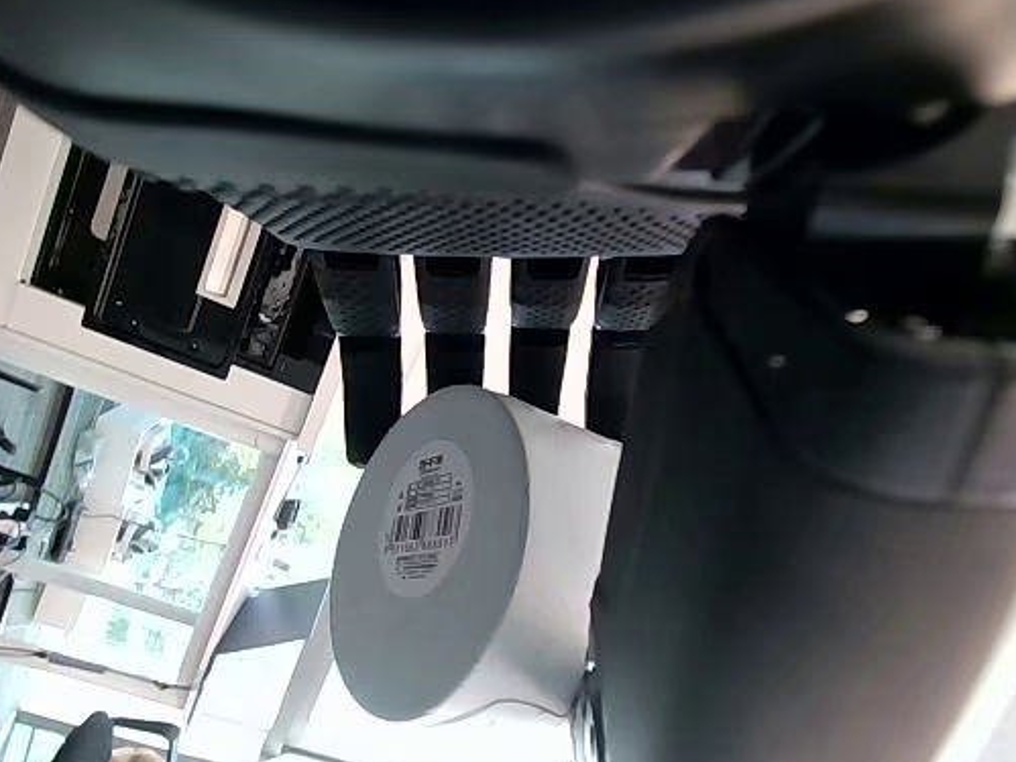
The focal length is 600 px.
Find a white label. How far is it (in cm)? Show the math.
Pixel: (432, 498)
Edge pixels: (408, 595), (446, 443)
Apparent size = √((446 − 408)² + (595 − 443)²) = 157 px
Actual size ≈ 2.9 cm
Depth = focal length × actual size ÷ apparent size = 600 × 2.9 ÷ 157 = 11.1 cm
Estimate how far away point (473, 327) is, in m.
0.145
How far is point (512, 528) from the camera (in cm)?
9.4
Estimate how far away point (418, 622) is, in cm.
10.4
